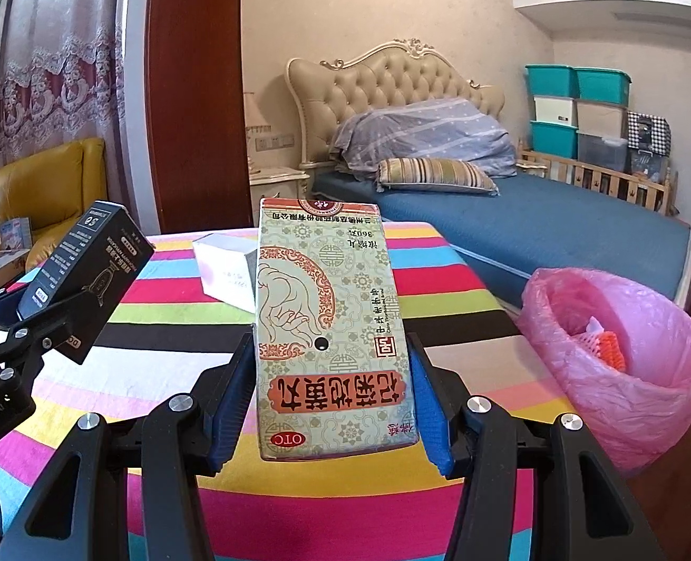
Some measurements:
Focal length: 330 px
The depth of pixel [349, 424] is nine centimetres.
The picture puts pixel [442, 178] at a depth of one hundred thirty-five centimetres.
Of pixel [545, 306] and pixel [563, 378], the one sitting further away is pixel [545, 306].
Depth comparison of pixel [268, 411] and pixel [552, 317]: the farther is pixel [552, 317].
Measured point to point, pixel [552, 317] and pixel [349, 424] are twenty-three centimetres apart.
